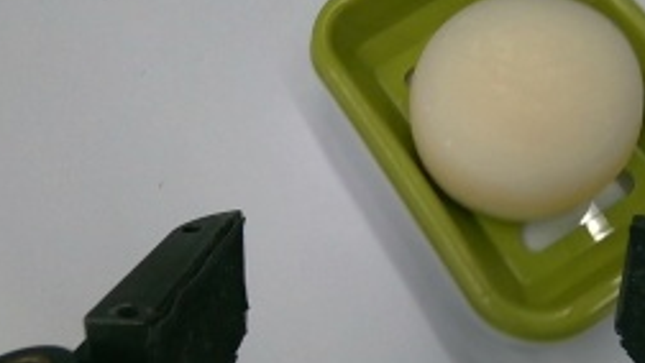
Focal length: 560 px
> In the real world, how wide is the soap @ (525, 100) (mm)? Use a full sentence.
Edge to edge, the soap @ (525, 100) spans 69 mm.
